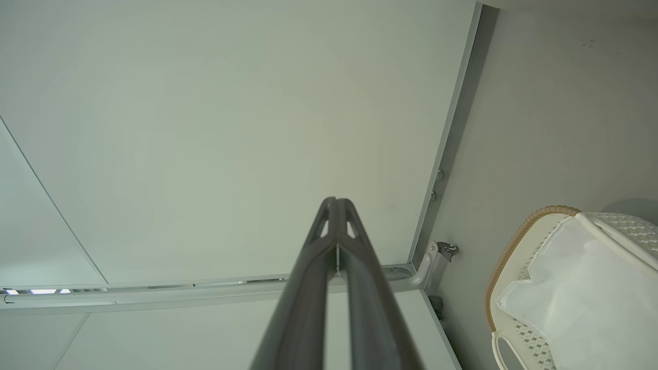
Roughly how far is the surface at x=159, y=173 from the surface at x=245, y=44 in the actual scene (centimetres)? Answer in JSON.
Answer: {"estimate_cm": 42.7}
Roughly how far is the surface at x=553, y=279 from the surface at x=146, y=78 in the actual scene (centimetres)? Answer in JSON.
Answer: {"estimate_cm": 92.7}
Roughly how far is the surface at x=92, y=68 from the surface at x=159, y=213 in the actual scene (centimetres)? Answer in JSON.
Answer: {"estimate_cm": 42.1}
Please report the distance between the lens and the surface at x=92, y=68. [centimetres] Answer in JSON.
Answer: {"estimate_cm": 55.0}
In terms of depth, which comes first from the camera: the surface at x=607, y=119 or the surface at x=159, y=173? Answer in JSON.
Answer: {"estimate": "surface at x=607, y=119"}
